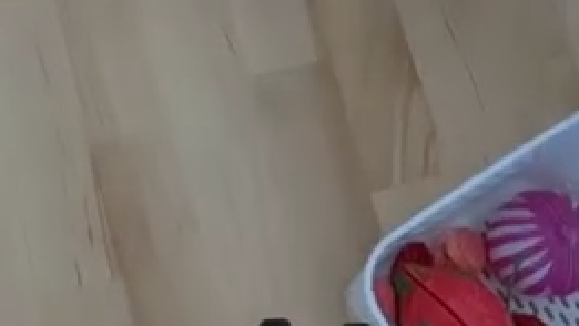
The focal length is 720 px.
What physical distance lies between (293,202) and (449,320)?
10.3 cm

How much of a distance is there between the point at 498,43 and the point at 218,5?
0.161 metres

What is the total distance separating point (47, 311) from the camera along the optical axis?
353 mm

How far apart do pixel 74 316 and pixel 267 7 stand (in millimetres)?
199

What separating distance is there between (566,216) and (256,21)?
19.5 cm

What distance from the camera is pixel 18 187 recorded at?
36.8cm

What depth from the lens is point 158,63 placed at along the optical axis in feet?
1.300

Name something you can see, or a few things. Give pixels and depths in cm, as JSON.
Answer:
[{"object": "large red strawberry-like fruit", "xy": [458, 322], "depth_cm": 33.4}]

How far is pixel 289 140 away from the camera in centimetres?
39.5

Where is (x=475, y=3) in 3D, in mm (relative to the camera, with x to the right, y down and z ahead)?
(107, -91, 433)

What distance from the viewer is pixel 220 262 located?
37.2cm

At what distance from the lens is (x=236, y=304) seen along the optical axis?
0.368m

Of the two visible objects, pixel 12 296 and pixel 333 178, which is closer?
pixel 12 296

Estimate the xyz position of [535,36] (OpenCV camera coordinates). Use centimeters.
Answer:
(14.2, -7.2, 43.2)

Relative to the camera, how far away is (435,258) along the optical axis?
36.2 cm

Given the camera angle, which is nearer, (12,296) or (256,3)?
(12,296)

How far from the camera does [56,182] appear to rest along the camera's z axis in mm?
371

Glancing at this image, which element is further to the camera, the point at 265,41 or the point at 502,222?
the point at 265,41
